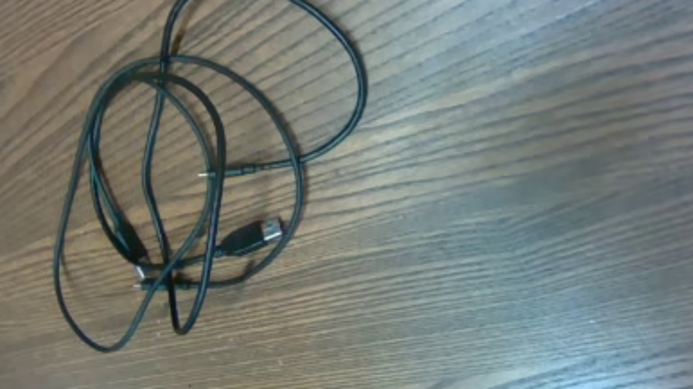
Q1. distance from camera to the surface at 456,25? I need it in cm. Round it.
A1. 31

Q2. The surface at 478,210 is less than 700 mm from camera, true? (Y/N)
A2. Y

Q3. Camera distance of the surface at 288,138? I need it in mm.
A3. 351

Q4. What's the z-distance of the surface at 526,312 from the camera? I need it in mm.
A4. 336

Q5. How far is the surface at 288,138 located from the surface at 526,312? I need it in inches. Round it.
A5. 7

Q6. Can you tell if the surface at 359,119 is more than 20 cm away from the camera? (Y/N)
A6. Y

